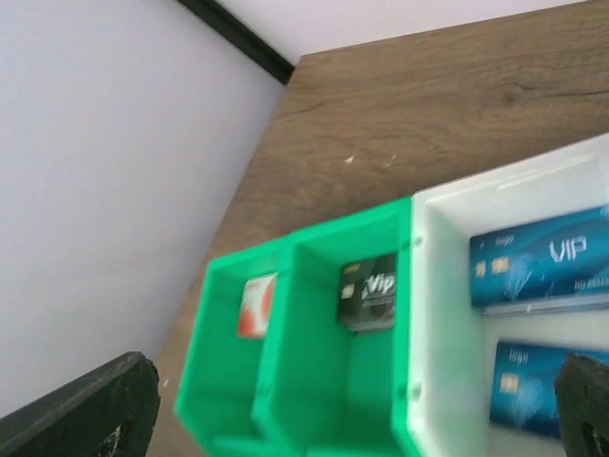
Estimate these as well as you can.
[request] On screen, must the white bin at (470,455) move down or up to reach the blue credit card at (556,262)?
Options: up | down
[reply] up
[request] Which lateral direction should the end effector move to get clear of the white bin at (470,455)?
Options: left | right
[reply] left
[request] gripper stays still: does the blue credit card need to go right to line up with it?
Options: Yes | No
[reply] No
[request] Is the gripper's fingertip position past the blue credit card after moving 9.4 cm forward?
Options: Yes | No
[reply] No
